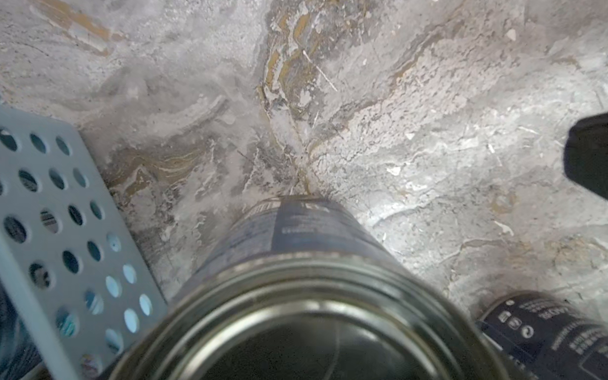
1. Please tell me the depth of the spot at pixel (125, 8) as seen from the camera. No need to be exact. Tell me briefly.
About 6 inches from the camera.
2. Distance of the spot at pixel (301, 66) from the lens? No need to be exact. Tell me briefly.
6 inches or so.
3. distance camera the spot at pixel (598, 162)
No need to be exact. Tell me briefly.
It's 4 inches away.
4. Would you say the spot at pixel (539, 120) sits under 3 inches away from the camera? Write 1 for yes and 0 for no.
0
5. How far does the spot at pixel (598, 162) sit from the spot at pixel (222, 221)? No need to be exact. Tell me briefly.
It comes to 6 inches.
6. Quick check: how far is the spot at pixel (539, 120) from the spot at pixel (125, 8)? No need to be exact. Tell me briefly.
Roughly 9 inches.
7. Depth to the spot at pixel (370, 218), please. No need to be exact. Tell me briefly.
That's 7 inches.
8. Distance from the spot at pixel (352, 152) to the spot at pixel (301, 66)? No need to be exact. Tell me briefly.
About 2 inches apart.
